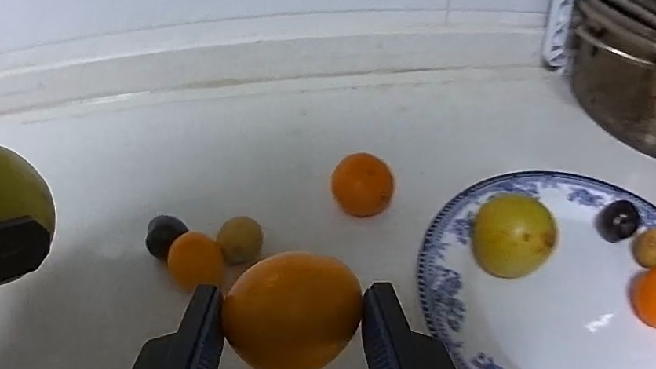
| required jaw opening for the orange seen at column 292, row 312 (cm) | 3.4 |
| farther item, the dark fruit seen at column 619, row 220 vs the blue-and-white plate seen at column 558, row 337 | dark fruit |
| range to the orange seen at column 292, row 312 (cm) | 10.7 |
